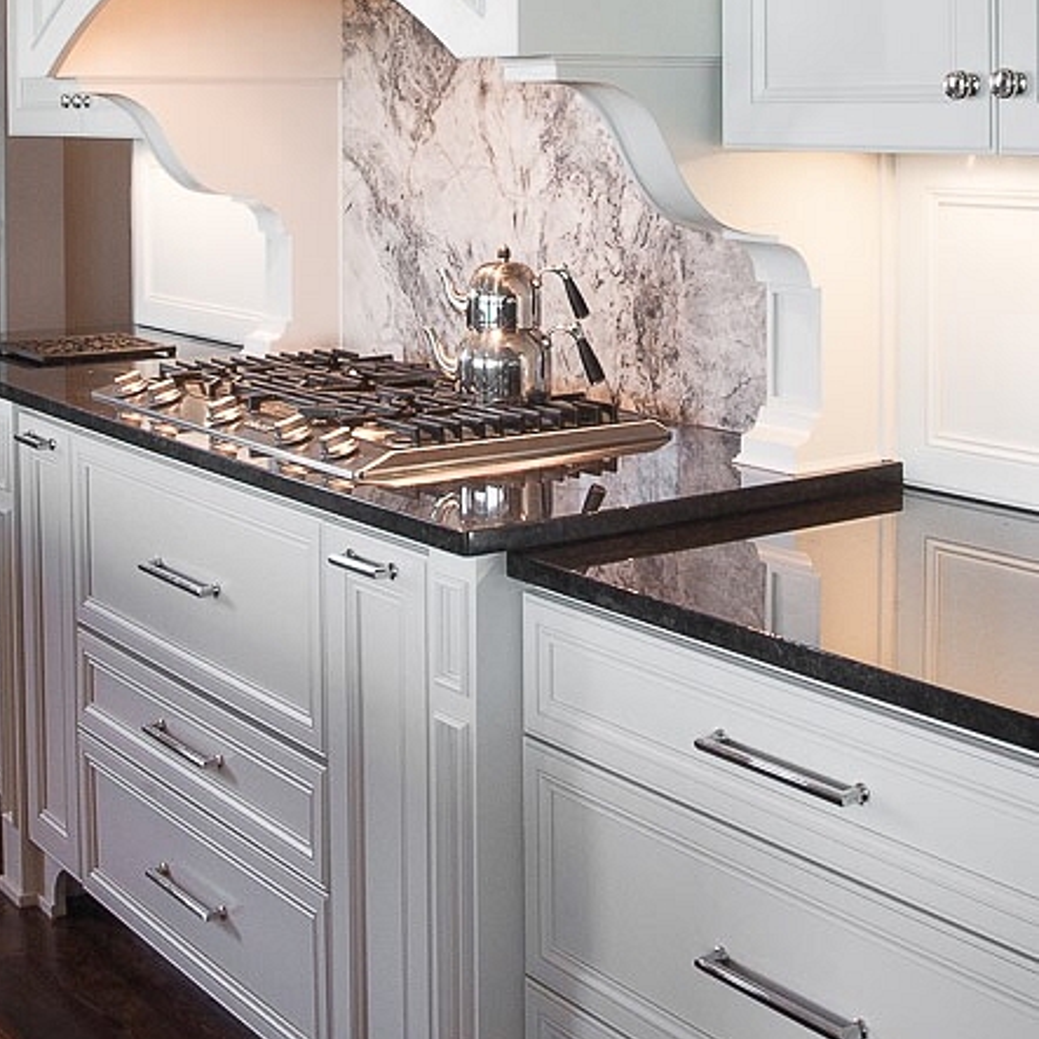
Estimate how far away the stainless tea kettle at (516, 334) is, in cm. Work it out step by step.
Opposite edges: (428, 343), (592, 343)
Physical size ≈ 22.2 cm
Size in the image = 592 − 428 = 164 px
Focal length ≈ 2000 px
Distance from the camera = focal length × physical size / size in the image = 2000 × 22.2 / 164 = 270.7 cm
